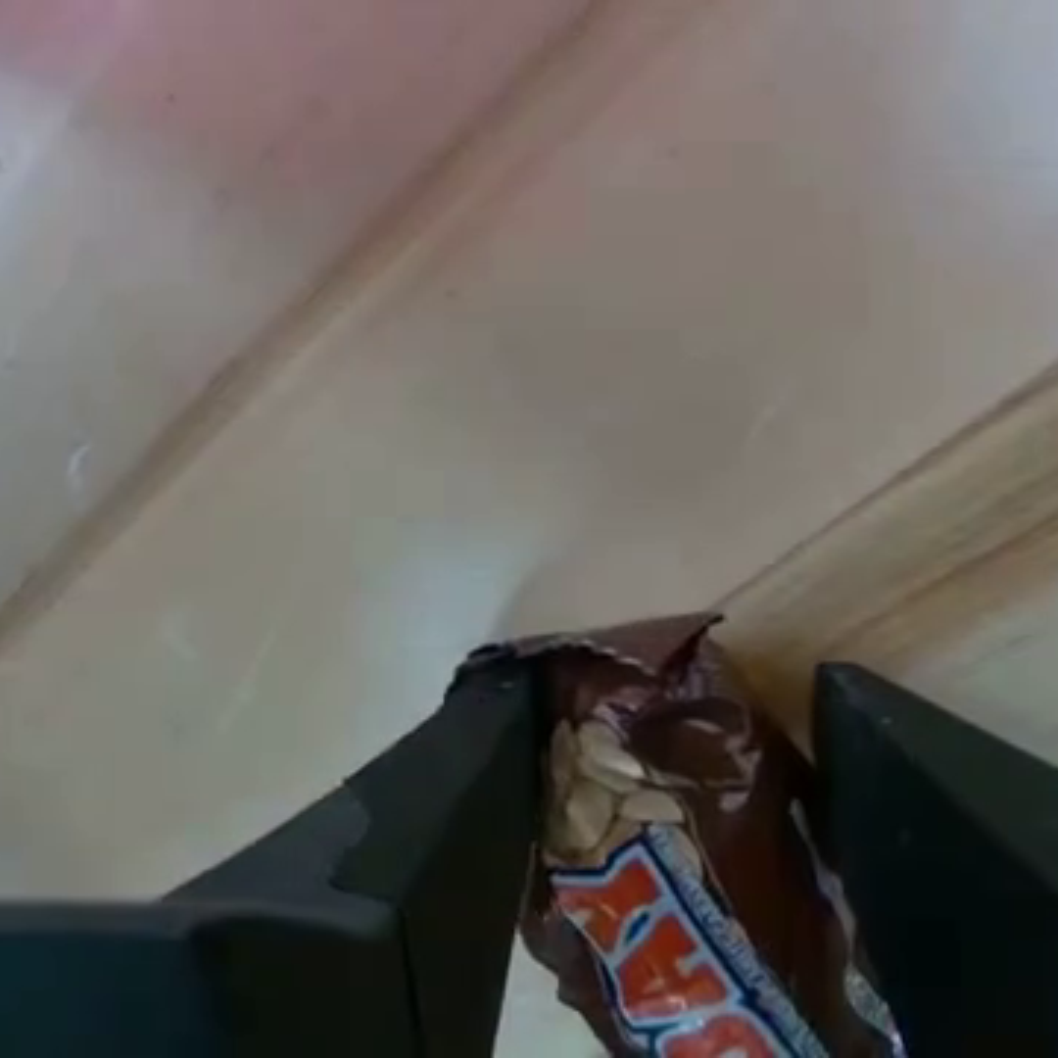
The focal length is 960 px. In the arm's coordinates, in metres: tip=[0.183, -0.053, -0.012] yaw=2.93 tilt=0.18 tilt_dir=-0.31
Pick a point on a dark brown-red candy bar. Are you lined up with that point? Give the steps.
Dark brown-red candy bar: at (686, 924)
Spot straight below the gripper: (681, 704)
Offset right in the picture ≈ 0.002 m
Offset up in the picture ≈ -0.015 m
Picture right, in the arm's axes = (cos(yaw), sin(yaw)) = (cos(2.93), sin(2.93)) = (-0.978, 0.210)
Picture up, in the arm's axes = (-sin(yaw), cos(yaw)) = (-0.210, -0.978)
Move = offset right * picture right + offset up * picture up = 0.002 * (-0.978, 0.210) + (-0.015) * (-0.210, -0.978) = (0.001, 0.015) m
New position = tip + move = (0.183, -0.053) + (0.001, 0.015) = (0.184, -0.038) m
Distance to move = sqrt(0.001^2 + 0.015^2) = 0.015 m
Lined up (within 0.02 m)? 0.015 < 0.02, so yes
